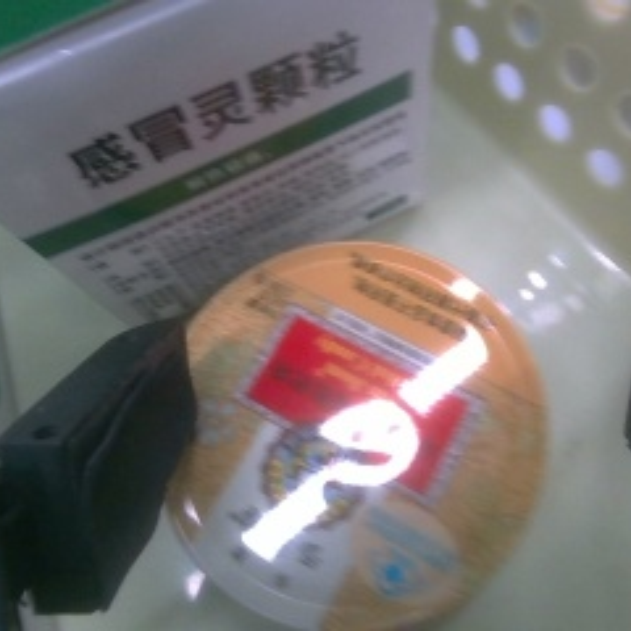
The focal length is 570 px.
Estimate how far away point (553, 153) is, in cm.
13.1
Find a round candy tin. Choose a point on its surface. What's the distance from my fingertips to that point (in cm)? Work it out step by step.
Where the fingertips would meet: pixel (404, 353), depth ≈ 11.4 cm
Round candy tin: pixel (356, 479), depth ≈ 9.8 cm
Forward = object depth - fingertip depth = 9.8 - 11.4 = -1.6 cm
Right of the fingertips ≈ -1.0 cm
Down from the fingertips ≈ 2.1 cm
Distance = √(forward² + right² + down²) = √((-1.6)² + (-1.0)² + 2.1²) = 2.8 cm
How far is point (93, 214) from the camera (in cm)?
9.4
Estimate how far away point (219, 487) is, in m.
0.098
